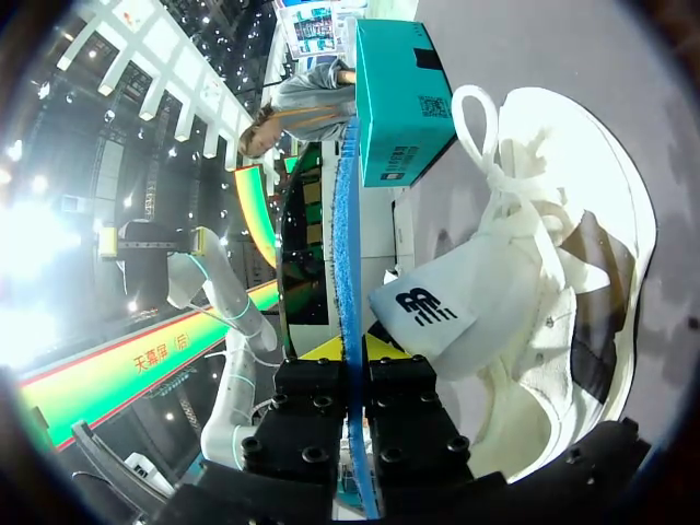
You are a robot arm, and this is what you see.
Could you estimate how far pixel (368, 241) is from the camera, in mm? 2601 millimeters, roughly.
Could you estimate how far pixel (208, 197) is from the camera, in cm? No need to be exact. Looks like 518 centimeters.
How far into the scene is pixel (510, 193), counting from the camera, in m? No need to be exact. About 0.10 meters.
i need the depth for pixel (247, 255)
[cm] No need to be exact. Around 611 centimeters.
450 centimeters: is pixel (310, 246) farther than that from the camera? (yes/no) No
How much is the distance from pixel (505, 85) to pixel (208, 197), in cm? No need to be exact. About 659 centimeters apart.
